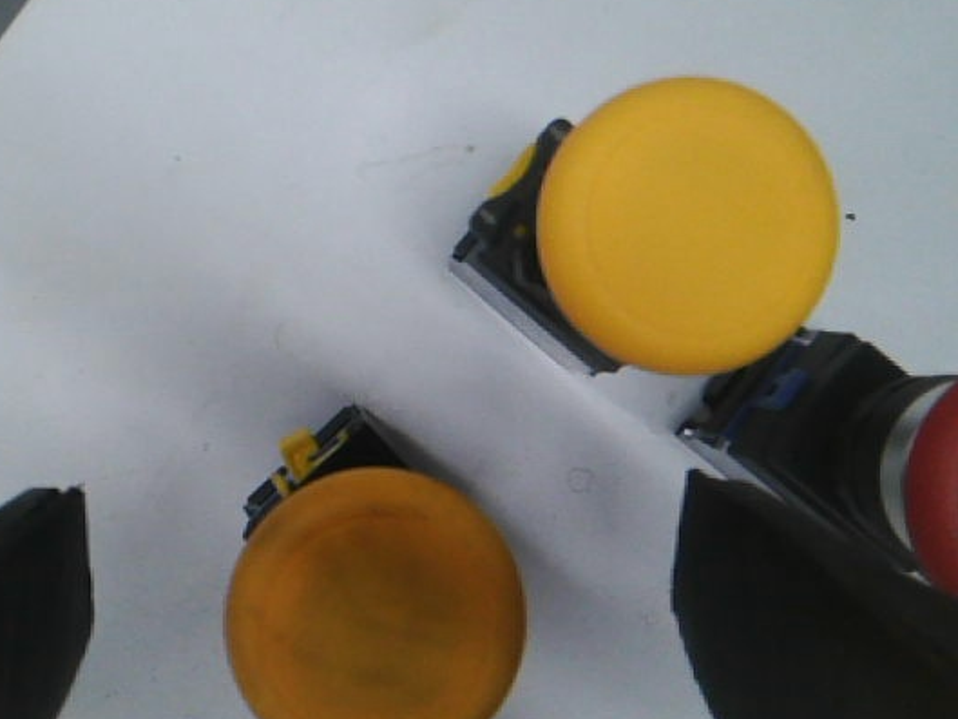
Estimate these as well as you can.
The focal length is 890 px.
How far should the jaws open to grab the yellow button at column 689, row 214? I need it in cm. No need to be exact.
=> I'd put it at 4cm.
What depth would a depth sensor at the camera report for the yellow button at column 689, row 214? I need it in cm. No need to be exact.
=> 11cm, roughly.
